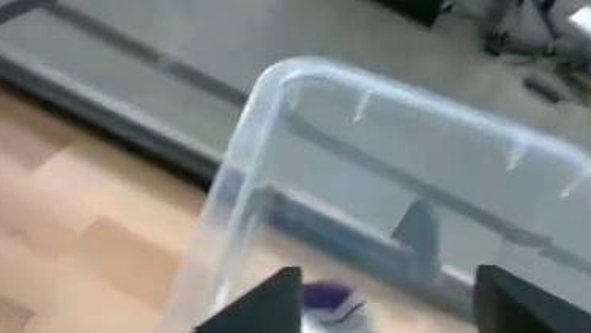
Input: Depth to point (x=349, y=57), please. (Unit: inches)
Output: 88.1 inches
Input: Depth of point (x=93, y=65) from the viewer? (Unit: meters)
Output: 1.810 meters
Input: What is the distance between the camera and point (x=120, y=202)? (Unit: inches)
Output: 13.8 inches
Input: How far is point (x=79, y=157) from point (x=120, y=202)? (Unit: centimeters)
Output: 4.8 centimeters
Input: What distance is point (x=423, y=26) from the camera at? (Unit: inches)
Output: 103.3 inches
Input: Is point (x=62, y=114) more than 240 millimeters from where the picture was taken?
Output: yes
